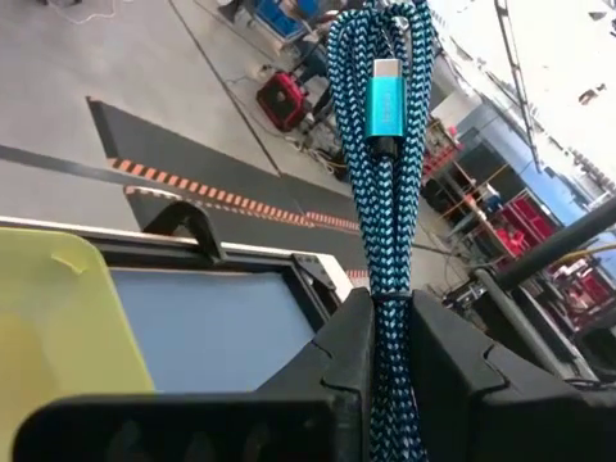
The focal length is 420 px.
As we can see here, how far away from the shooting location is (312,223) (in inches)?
119.59

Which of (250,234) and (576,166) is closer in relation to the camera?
(250,234)

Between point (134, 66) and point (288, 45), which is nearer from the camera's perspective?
point (134, 66)

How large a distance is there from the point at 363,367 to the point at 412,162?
0.061 meters

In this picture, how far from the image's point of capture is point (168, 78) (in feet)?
9.837

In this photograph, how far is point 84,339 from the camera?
261mm

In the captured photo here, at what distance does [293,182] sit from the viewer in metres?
3.302

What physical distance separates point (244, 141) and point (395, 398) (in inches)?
126.22

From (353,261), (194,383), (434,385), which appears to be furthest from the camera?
(353,261)

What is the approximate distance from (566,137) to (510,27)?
1.354 m

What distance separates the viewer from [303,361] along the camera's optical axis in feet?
0.225

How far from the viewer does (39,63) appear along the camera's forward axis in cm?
209.3

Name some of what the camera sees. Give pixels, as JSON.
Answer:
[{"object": "teal cable", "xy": [380, 193]}]

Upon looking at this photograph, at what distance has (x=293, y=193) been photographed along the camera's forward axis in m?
3.161

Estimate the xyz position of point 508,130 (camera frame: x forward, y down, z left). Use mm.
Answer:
(4824, -1229, -2445)

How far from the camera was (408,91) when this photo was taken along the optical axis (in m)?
0.112

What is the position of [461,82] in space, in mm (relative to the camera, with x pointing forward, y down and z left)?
(4941, -1826, -1888)

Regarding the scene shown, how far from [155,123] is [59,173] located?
2.837ft
